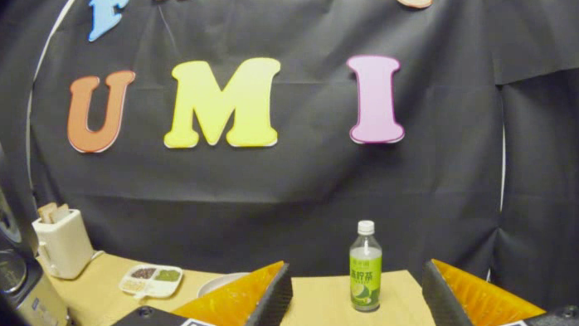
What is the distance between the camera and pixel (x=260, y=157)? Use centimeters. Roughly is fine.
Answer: 76 centimeters
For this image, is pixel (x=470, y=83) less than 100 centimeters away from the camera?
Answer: Yes
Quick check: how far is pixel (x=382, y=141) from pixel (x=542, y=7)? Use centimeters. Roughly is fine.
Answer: 72 centimeters
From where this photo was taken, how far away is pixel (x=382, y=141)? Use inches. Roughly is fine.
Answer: 28 inches
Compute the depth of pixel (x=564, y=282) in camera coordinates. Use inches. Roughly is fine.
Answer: 14 inches
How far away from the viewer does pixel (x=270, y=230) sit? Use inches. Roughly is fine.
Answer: 30 inches
